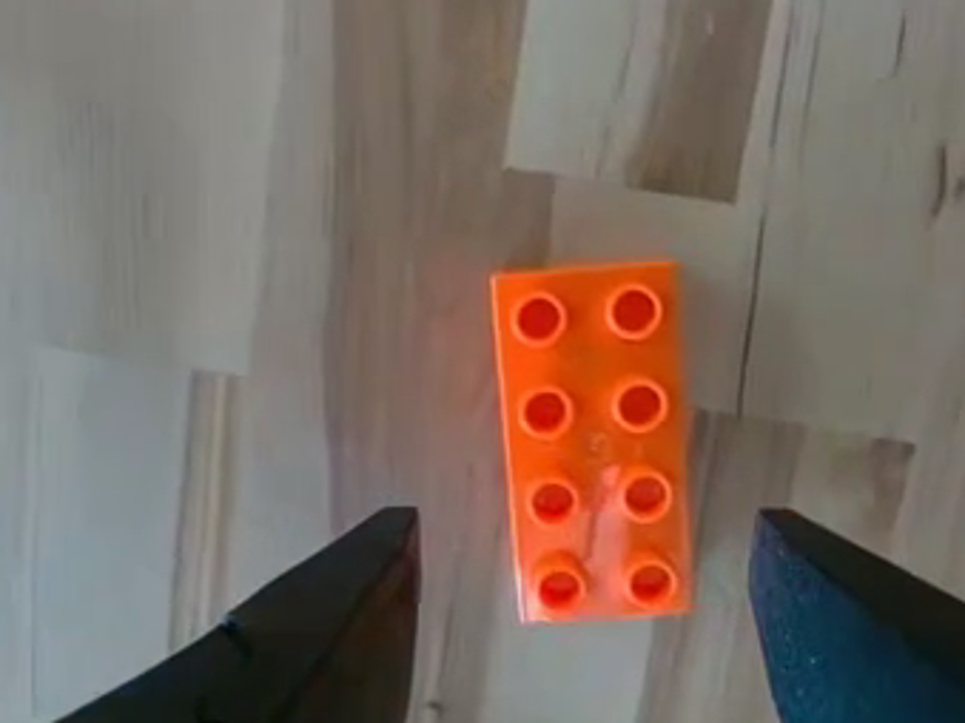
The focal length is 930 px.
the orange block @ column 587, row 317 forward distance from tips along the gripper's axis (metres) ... 0.057
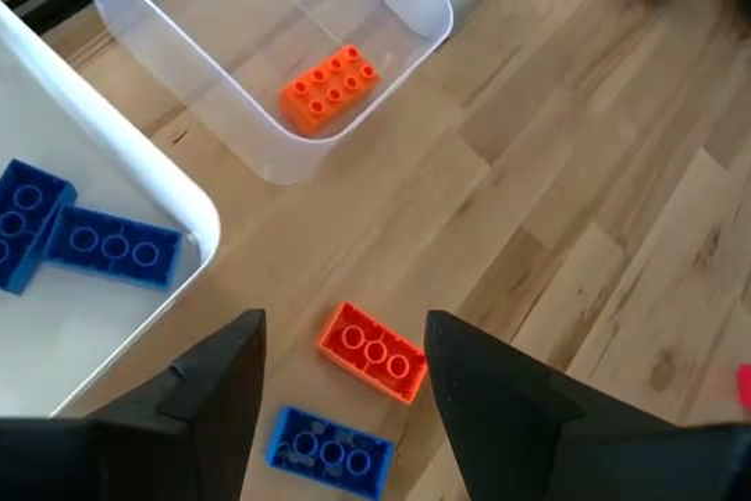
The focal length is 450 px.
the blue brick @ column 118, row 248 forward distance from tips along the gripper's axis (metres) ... 0.133
